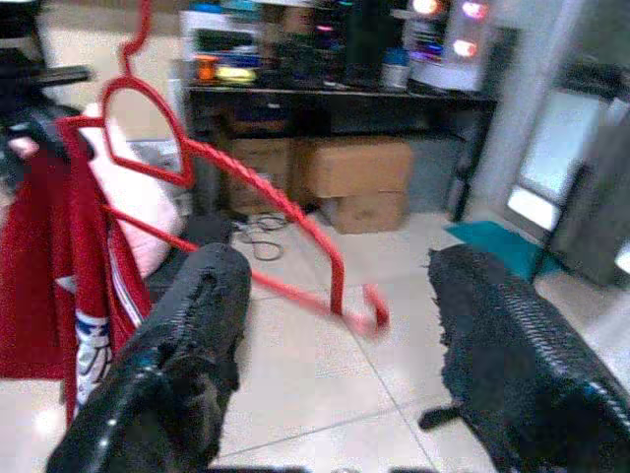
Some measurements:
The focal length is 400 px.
distance camera point [416, 457]
Options: 158 cm | 60 cm | 257 cm | 97 cm
Answer: 97 cm
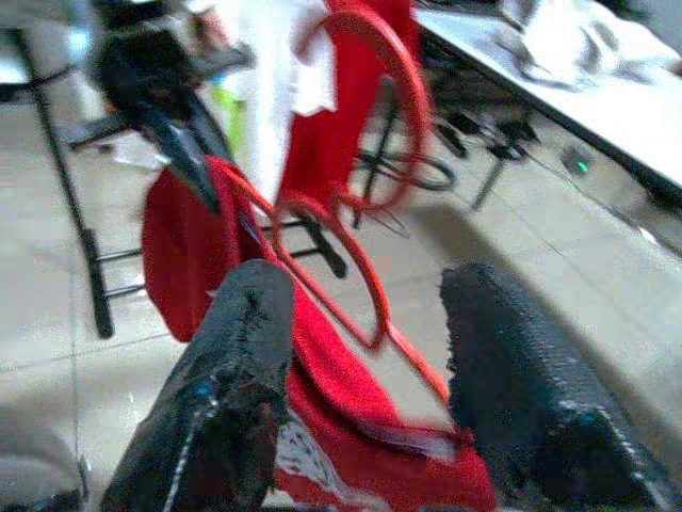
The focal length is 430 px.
distance camera point [282, 408]
Options: 12 cm | 7 cm
Answer: 7 cm
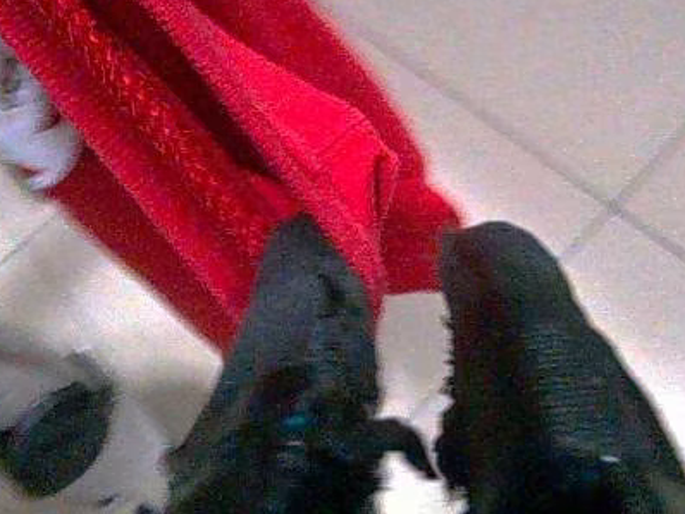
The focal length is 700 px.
distance camera point [19, 394]
Options: 73 cm | 116 cm | 46 cm
Answer: 46 cm
